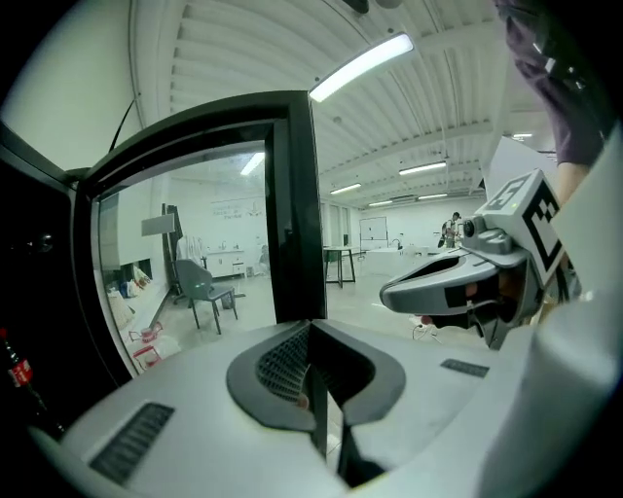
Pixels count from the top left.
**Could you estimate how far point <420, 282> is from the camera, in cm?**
Maybe 10.6 centimetres.

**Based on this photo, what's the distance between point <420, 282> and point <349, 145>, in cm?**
Looks like 362.3 centimetres.

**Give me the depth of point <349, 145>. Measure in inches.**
Roughly 110.2 inches from the viewpoint.

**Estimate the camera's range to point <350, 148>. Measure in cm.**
292.0 centimetres.

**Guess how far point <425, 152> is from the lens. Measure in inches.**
The camera is 103.2 inches from point <425, 152>.

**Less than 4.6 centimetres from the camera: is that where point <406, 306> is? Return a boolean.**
false

